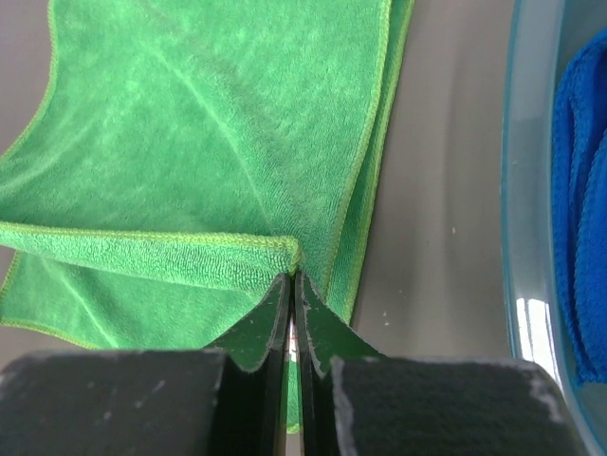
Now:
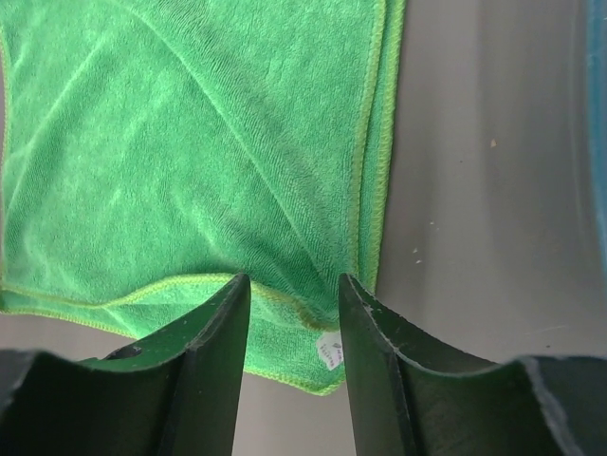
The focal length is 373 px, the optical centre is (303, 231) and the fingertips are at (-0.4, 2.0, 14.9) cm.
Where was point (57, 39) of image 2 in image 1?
[102, 81]
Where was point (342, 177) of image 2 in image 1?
[328, 214]
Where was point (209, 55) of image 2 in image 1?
[231, 109]
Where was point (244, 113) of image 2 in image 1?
[251, 146]
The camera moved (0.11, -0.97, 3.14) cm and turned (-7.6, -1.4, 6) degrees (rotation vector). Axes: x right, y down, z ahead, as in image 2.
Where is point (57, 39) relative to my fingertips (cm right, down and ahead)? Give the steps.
In image 1: (102, 81)
Lens distortion: small
Without the rotation = (102, 81) rotated by (7.6, 1.4, -6) degrees = (84, 46)
Disparity in x = 84 - 57 = 27 px
Pixels from centre = 84 - 303 = -219 px
Depth = (focal length × move right - pixels from centre × move ahead) / disparity = (373 × 0.11 - (-219) × 3.14) / 27 = (41.03 - (-687.66)) / 27 = 728.69 / 27 = 27.0 cm
Right of the camera ≈ -18.1 cm
Down from the camera ≈ -14.1 cm
Offset = (right, down, depth) - fingertips = (-18.1, -14.1, 27.0) - (-0.4, 2.0, 14.9) = (-17.7, -16.1, 12.1) cm
Is that point where the fingertips would close? no
